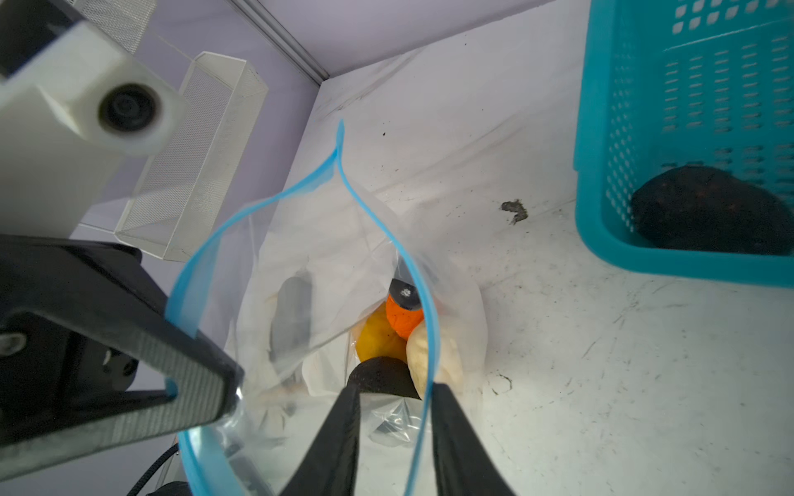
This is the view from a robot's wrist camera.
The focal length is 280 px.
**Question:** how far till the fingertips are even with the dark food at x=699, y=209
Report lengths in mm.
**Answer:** roughly 107 mm

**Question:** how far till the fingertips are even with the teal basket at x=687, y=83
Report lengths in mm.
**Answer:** roughly 217 mm

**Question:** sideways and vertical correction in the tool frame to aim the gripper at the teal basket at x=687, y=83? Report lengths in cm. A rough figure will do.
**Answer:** 27 cm right; 9 cm up

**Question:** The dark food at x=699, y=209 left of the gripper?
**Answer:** no

